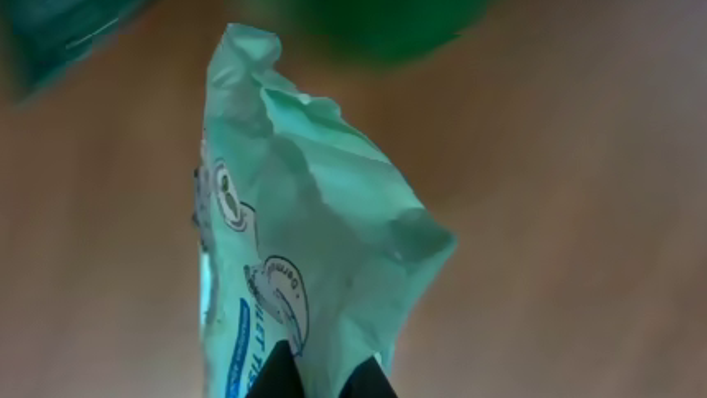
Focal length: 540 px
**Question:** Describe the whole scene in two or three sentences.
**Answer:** A crumpled pale green plastic packet with blue and white printing stands out in the middle, with two dark gripper tips at the bottom edge. Behind it is a blurry brown surface. A bright green object and a dark teal object are partly visible along the top.

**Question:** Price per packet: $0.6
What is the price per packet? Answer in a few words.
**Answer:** $0.6 per packet

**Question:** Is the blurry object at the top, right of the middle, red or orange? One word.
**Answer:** Green

**Question:** Check whether the distance from the camera to the spot at pixel (474, 168) exceeds 13 cm.
**Answer:** yes

**Question:** What's the z-distance of the spot at pixel (23, 244) from the camera?
**Answer:** 24.2 cm

**Question:** What's the depth of the pale green packet at pixel (295, 239) in this frame?
**Answer:** 8.6 cm

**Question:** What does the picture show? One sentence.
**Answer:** A crumpled pale green packet with printed labels is seen close up at a gripper's dark fingertips, above a blurry brown surface.

